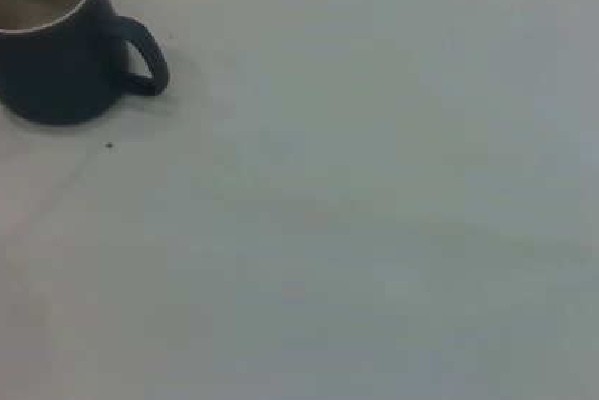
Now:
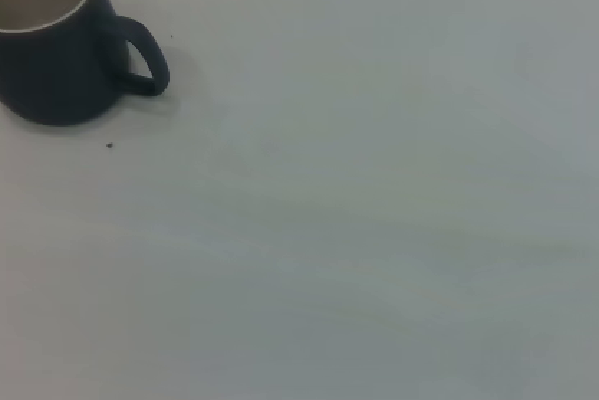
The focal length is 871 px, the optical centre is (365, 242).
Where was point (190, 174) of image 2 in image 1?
[190, 174]
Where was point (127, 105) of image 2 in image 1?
[127, 105]
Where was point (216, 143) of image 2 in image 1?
[216, 142]
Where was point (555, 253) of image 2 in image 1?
[555, 253]
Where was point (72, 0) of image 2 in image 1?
[72, 0]
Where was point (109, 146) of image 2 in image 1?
[109, 146]
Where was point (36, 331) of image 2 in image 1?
[36, 331]
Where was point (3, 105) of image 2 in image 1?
[3, 105]
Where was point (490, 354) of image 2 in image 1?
[490, 354]
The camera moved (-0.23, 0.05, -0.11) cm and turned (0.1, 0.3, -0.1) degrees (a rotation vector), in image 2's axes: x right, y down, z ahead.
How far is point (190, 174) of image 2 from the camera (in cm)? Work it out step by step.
In image 1: (190, 174)
Lens distortion: small
Corrected for the turn = (190, 174) rotated by (-0.1, -0.3, 0.1) degrees = (185, 175)
Shift in x = 185 - 190 = -5 px, too small to triangulate
Estimated depth: about 56.2 cm
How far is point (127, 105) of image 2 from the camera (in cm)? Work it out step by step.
In image 1: (127, 105)
Lens distortion: small
Corrected for the turn = (127, 105) rotated by (-0.1, -0.3, 0.1) degrees = (122, 106)
Shift in x = 122 - 127 = -5 px, too small to triangulate
Estimated depth: about 59.1 cm
